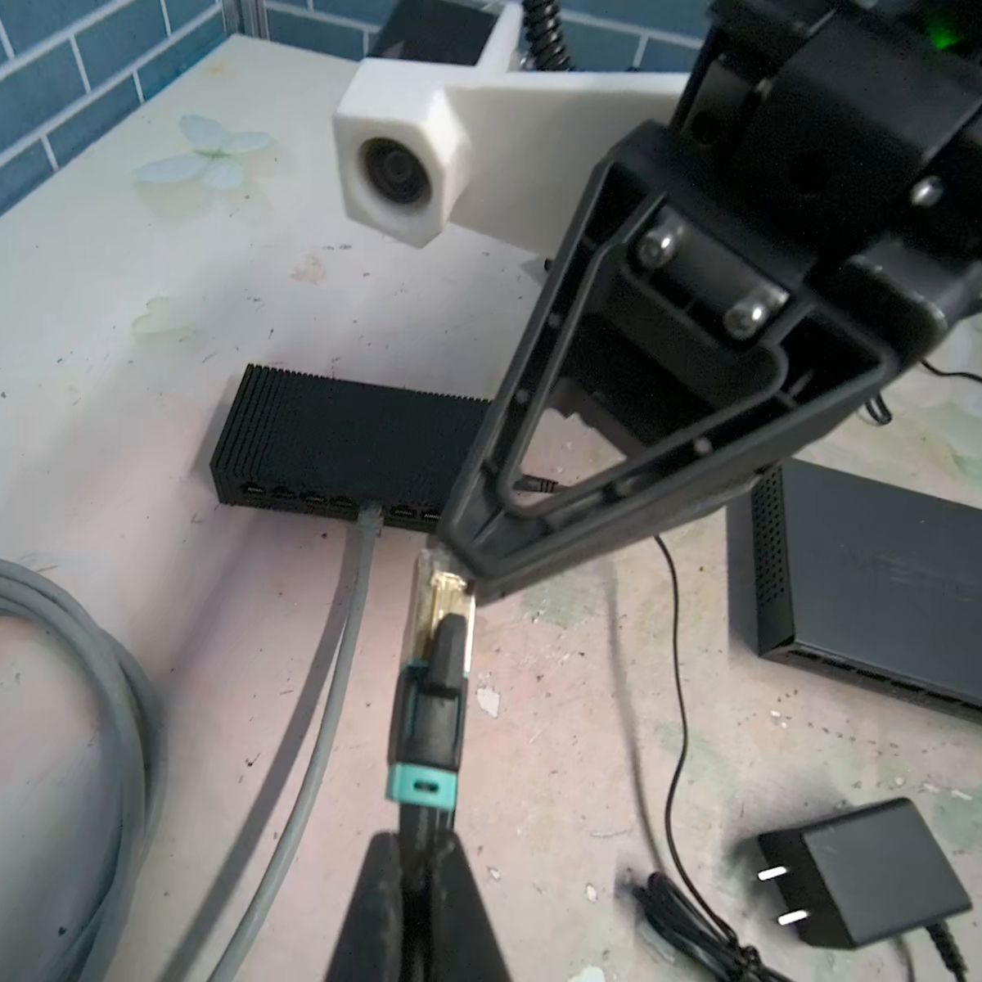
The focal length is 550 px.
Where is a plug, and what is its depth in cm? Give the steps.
Location: (865, 877)
Edges: (786, 904), (947, 861)
Size in pixels = √((947 − 786)² + (904 − 861)²) = 167 px
Physical size ≈ 5.6 cm
Depth = focal length × physical size / size in pixels = 550 × 5.6 / 167 = 18.4 cm
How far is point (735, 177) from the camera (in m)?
0.11
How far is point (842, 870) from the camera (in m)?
0.19
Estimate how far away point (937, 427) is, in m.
0.34
